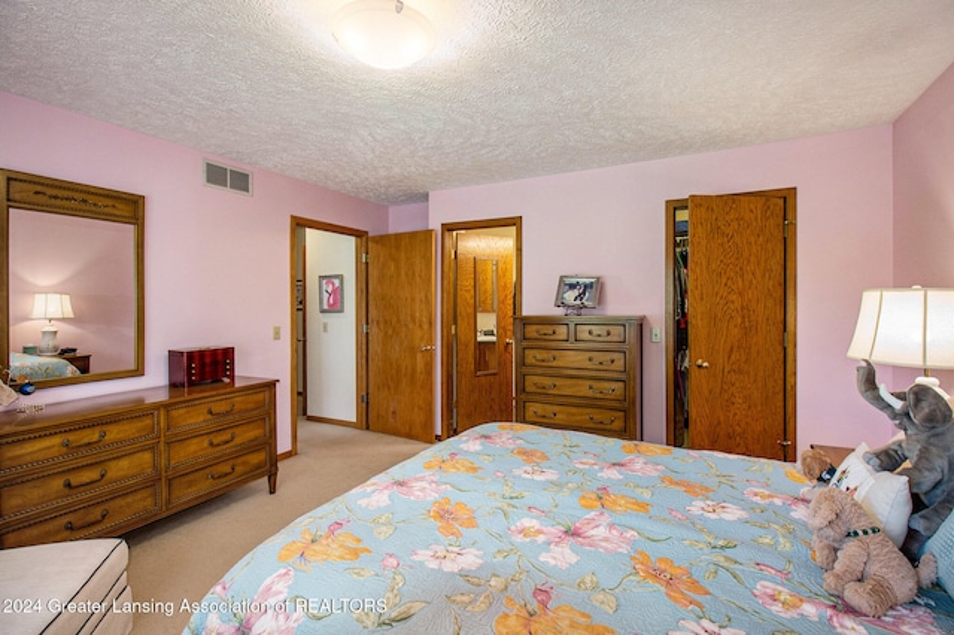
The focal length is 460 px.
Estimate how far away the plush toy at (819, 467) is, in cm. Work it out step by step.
Endpoints: (799, 467), (836, 467)
Real span ≈ 13.5 cm
Apparent span = 836 − 799 = 37 px
Distance = focal length × real span ÷ apparent span = 460 × 13.5 ÷ 37 = 167.8 cm
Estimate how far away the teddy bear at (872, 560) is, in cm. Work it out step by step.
Endpoints: (812, 491), (934, 582)
Real span ≈ 34.5 cm
Apparent span = √((934 − 812)² + (582 − 491)²) = 152 px
Distance = focal length × real span ÷ apparent span = 460 × 34.5 ÷ 152 = 104.4 cm
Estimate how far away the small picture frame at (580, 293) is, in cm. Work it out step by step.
Endpoints: (556, 291), (600, 291)
Real span ≈ 36.5 cm
Apparent span = 600 − 556 = 44 px
Distance = focal length × real span ÷ apparent span = 460 × 36.5 ÷ 44 = 381.6 cm
